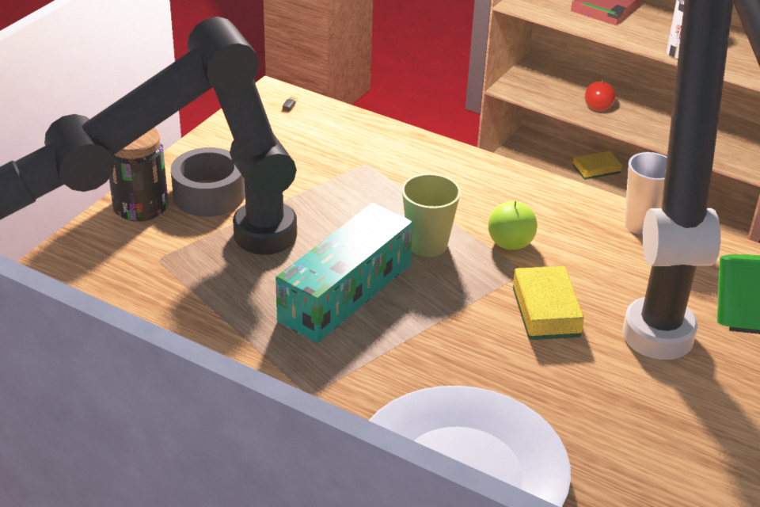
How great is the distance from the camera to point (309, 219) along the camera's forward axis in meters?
1.707

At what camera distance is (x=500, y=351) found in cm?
150.9

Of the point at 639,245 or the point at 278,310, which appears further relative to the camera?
the point at 639,245

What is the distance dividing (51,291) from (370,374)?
1.649 ft

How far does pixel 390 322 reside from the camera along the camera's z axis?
154.3 cm

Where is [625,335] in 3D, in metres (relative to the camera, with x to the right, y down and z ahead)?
(0.306, 0.102, 1.525)

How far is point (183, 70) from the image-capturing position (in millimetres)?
1449

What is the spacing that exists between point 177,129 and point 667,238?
1.079m

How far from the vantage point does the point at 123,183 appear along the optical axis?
5.406 ft

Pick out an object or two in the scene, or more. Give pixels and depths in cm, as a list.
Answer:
- jar (140,179): 164.4 cm
- cup (427,219): 159.9 cm

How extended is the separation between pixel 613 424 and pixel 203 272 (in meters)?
0.567

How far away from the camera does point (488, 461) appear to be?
1361mm

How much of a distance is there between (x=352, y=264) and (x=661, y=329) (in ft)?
1.271

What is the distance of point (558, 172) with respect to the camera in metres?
3.053

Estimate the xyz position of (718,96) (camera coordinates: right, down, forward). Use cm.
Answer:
(37.5, -17.4, 135.3)

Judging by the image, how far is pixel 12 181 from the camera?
1.425 meters

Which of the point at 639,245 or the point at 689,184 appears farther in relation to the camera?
the point at 639,245

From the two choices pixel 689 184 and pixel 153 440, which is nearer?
pixel 153 440
